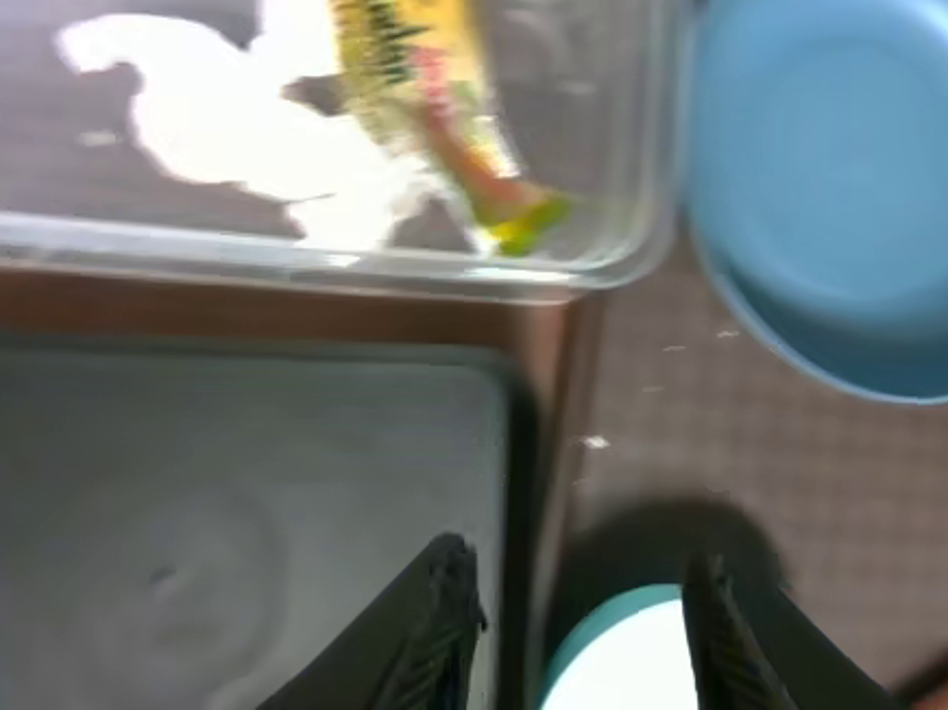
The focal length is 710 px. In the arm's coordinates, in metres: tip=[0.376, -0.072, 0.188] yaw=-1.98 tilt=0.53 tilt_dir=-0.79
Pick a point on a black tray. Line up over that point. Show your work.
Black tray: at (158, 536)
Spot straight below the gripper: (468, 418)
Gap right in the image ≈ -0.113 m
Gap up in the image ≈ -0.044 m
Image right, in the arm's axes = (cos(yaw), sin(yaw)) = (cos(-1.98), sin(-1.98)) = (-0.398, -0.917)
Image up, in the arm's axes = (-sin(yaw), cos(yaw)) = (0.917, -0.398)
Move = gap right · image right + gap up · image up = -0.113 · (-0.398, -0.917) + (-0.044) · (0.917, -0.398) = (0.005, 0.121) m
Goal = tip + move = (0.376, -0.072) + (0.005, 0.121) = (0.381, 0.049) m
Distance to move = √(0.005² + 0.121²) = 0.121 m
Already lined up (within 0.02 m)? 0.121 ≥ 0.02, so no
